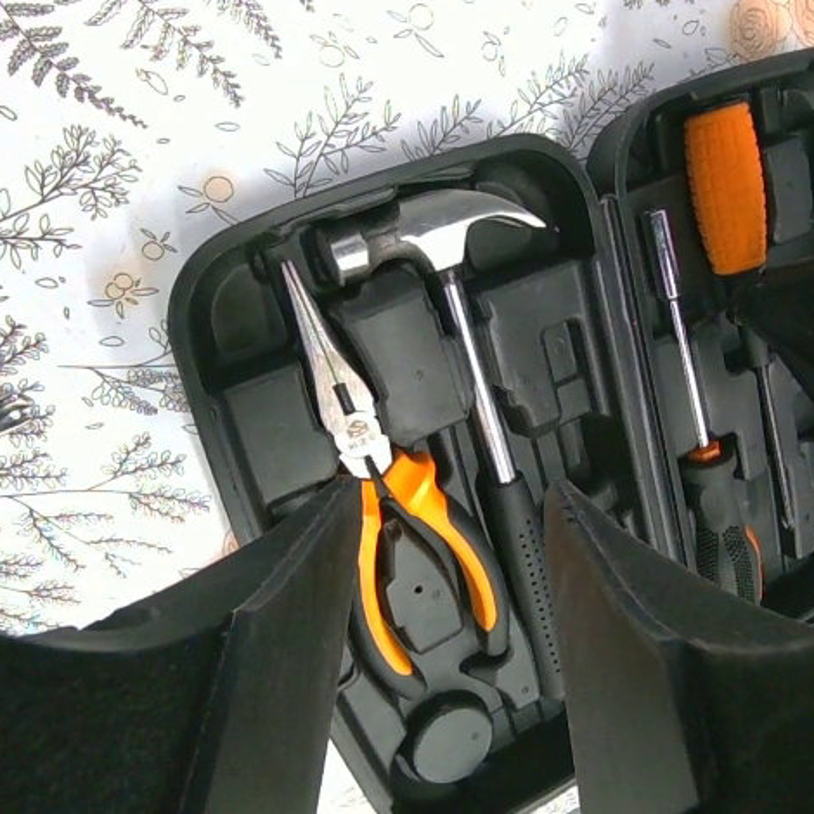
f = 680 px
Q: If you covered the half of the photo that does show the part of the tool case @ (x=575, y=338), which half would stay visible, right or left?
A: left
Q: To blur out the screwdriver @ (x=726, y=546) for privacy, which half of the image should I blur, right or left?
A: right
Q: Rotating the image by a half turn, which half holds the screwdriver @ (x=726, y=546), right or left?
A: left
